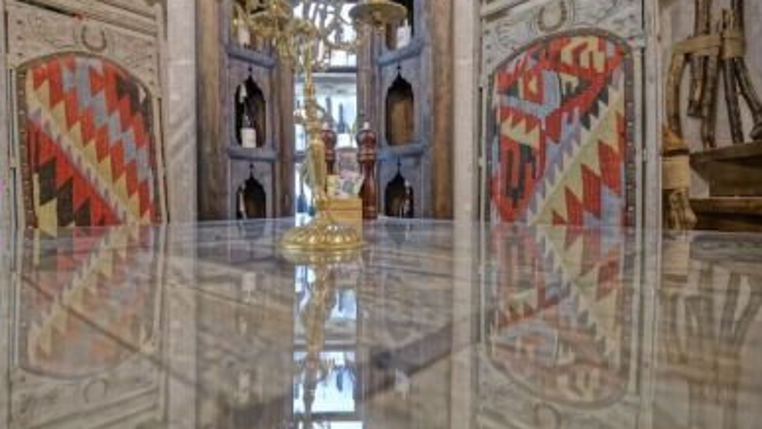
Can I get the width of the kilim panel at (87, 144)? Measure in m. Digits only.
0.42
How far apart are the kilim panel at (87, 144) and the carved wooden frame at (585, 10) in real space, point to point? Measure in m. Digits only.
1.22
